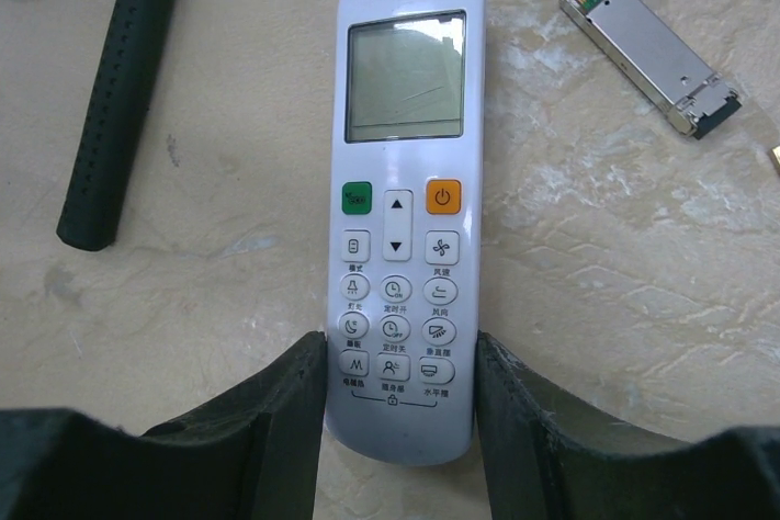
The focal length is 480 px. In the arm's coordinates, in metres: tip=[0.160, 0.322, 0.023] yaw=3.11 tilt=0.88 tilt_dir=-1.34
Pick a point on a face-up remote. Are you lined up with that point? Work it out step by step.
Face-up remote: pixel (402, 213)
Going straight down, the gripper lands at: (403, 347)
Gap right in the image: about 0.005 m
Gap up in the image: about 0.039 m
Image right, in the arm's axes = (cos(yaw), sin(yaw)) = (cos(3.11), sin(3.11)) = (-1.000, 0.032)
Image up, in the arm's axes = (-sin(yaw), cos(yaw)) = (-0.032, -1.000)
Move = gap right * image right + gap up * image up = 0.005 * (-1.000, 0.032) + 0.039 * (-0.032, -1.000) = (-0.006, -0.039) m
Goal = tip + move = (0.160, 0.322) + (-0.006, -0.039) = (0.154, 0.283) m
Distance to move = sqrt((-0.006)^2 + (-0.039)^2) = 0.039 m
Lined up (within 0.02 m)? 0.039 >= 0.02, so no
